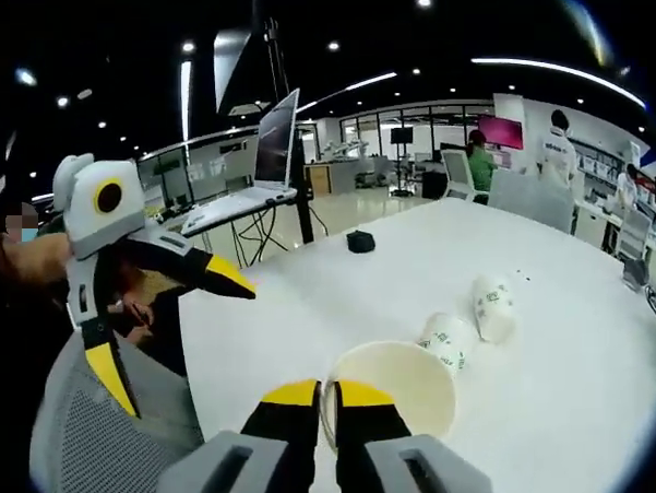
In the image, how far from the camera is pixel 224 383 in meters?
0.234

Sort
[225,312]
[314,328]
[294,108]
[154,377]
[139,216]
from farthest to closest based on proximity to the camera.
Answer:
[294,108] > [225,312] > [314,328] > [154,377] > [139,216]

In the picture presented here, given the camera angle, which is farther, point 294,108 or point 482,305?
point 294,108

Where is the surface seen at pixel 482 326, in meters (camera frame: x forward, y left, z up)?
(0.240, -0.205, -0.099)

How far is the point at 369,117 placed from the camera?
5.162m

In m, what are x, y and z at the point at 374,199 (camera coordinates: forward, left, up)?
(4.257, -0.885, 0.898)

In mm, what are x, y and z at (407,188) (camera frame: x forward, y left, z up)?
(4580, -1676, 1248)

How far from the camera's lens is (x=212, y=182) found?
4.958 m

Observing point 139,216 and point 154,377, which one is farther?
point 154,377

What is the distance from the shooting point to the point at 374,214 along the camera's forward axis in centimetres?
334.8

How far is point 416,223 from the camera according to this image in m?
0.703

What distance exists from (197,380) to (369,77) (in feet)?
16.256

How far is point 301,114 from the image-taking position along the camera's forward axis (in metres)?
5.255

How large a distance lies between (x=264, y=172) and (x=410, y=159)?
4.748 metres

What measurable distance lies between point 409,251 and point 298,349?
0.351 meters

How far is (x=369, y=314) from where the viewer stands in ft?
1.110

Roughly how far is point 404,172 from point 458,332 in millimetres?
4976

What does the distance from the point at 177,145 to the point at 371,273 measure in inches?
244.29

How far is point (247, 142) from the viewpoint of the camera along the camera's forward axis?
500.3 cm

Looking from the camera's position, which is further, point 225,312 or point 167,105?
point 167,105

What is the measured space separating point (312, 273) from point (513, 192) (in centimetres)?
97.8

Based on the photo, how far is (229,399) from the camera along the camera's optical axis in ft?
0.695

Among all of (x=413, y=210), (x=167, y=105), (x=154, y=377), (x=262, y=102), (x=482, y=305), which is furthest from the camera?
(x=262, y=102)
